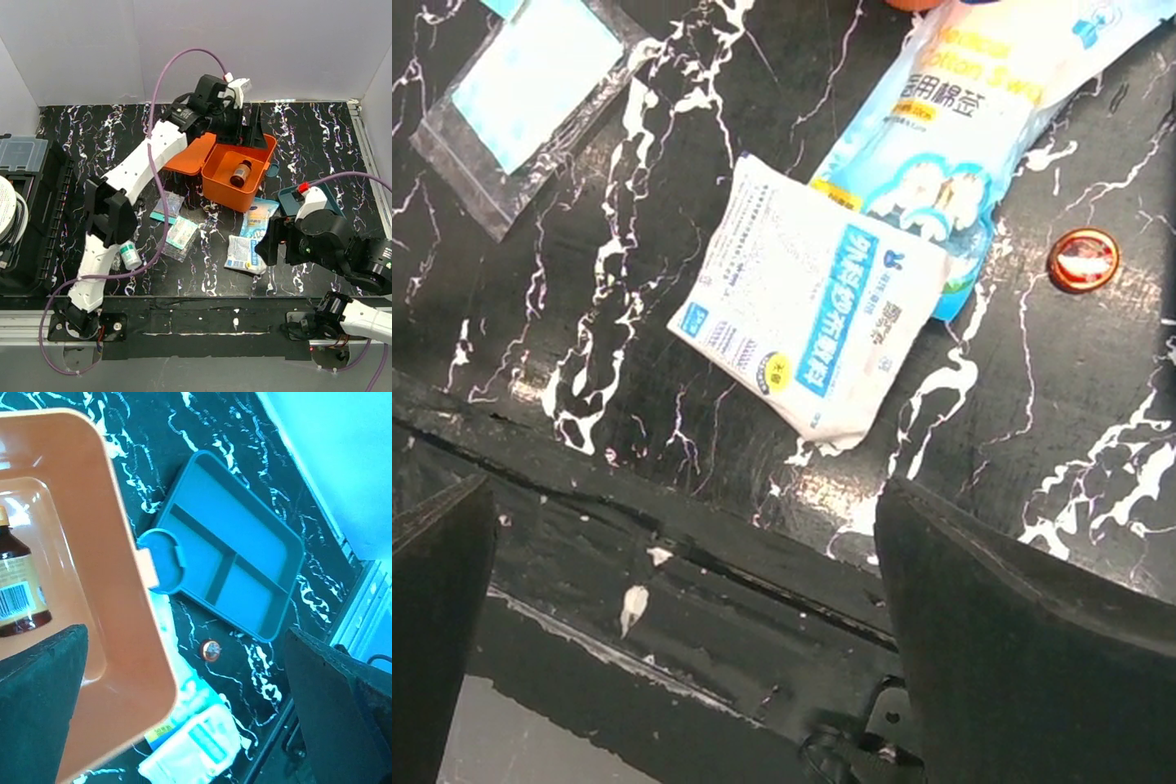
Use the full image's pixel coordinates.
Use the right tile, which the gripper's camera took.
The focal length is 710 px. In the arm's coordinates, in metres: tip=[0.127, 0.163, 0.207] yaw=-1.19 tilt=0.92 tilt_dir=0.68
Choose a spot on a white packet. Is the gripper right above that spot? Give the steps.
White packet: pixel (815, 302)
Going straight down, the gripper lands at: (825, 437)
Gap right in the picture ≈ -0.003 m
Gap up in the picture ≈ 0.059 m
Picture right, in the arm's axes = (cos(yaw), sin(yaw)) = (cos(-1.19), sin(-1.19)) = (0.372, -0.928)
Picture up, in the arm's axes = (-sin(yaw), cos(yaw)) = (0.928, 0.372)
Move = gap right * picture right + gap up * picture up = -0.003 * (0.372, -0.928) + 0.059 * (0.928, 0.372) = (0.054, 0.025) m
Goal = tip + move = (0.127, 0.163) + (0.054, 0.025) = (0.181, 0.188) m
Distance to move = sqrt(0.054^2 + 0.025^2) = 0.060 m
Lined up (within 0.02 m)? 0.060 >= 0.02, so no
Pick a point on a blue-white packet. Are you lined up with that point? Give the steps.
Blue-white packet: pixel (979, 115)
Going straight down, the gripper lands at: (825, 437)
Gap right in the picture ≈ 0.064 m
Gap up in the picture ≈ 0.132 m
Picture right, in the arm's axes = (cos(yaw), sin(yaw)) = (cos(-1.19), sin(-1.19)) = (0.372, -0.928)
Picture up, in the arm's axes = (-sin(yaw), cos(yaw)) = (0.928, 0.372)
Move = gap right * picture right + gap up * picture up = 0.064 * (0.372, -0.928) + 0.132 * (0.928, 0.372) = (0.146, -0.010) m
Goal = tip + move = (0.127, 0.163) + (0.146, -0.010) = (0.273, 0.153) m
Distance to move = sqrt(0.146^2 + (-0.010)^2) = 0.146 m
Lined up (within 0.02 m)? 0.146 >= 0.02, so no
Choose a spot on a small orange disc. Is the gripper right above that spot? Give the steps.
Small orange disc: pixel (1083, 258)
Going straight down, the gripper lands at: (825, 437)
Gap right in the picture ≈ 0.104 m
Gap up in the picture ≈ 0.075 m
Picture right, in the arm's axes = (cos(yaw), sin(yaw)) = (cos(-1.19), sin(-1.19)) = (0.372, -0.928)
Picture up, in the arm's axes = (-sin(yaw), cos(yaw)) = (0.928, 0.372)
Move = gap right * picture right + gap up * picture up = 0.104 * (0.372, -0.928) + 0.075 * (0.928, 0.372) = (0.108, -0.069) m
Goal = tip + move = (0.127, 0.163) + (0.108, -0.069) = (0.235, 0.094) m
Distance to move = sqrt(0.108^2 + (-0.069)^2) = 0.128 m
Lined up (within 0.02 m)? 0.128 >= 0.02, so no
